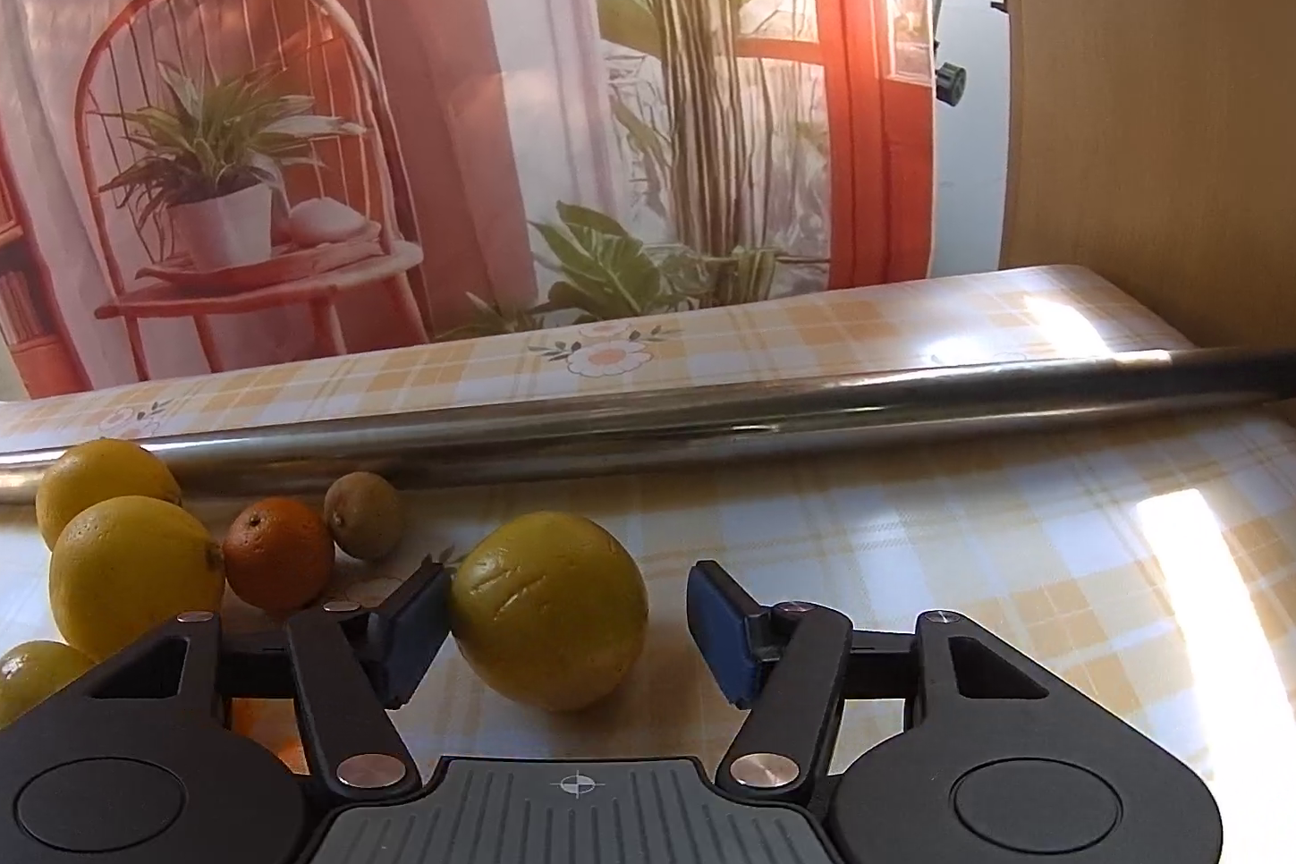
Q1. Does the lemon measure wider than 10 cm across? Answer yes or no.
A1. No.

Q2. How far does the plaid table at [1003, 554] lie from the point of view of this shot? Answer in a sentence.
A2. Its depth is about 16.7 cm.

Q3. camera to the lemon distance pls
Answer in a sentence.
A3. I'd estimate 12.0 cm.

